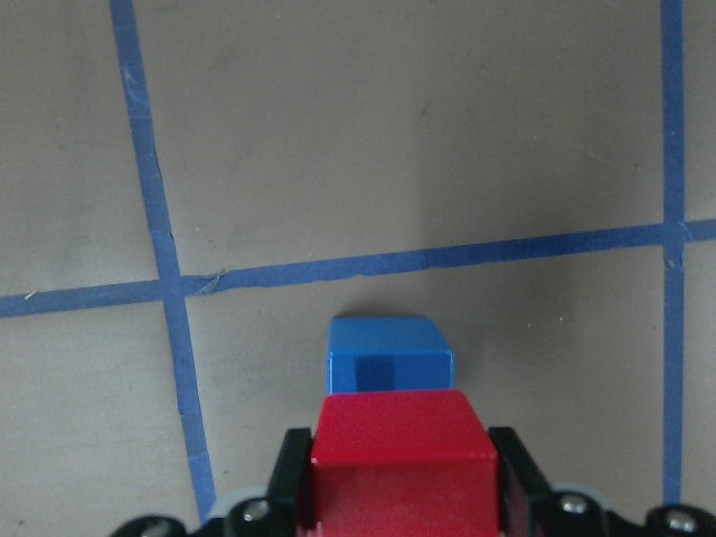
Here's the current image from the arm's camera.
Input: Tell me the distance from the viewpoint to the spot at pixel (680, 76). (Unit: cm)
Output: 23.4 centimetres
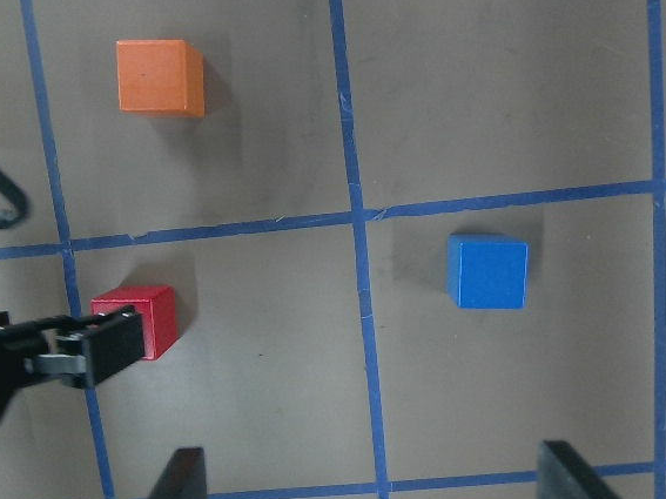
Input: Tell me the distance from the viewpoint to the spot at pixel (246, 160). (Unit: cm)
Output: 44.1 centimetres
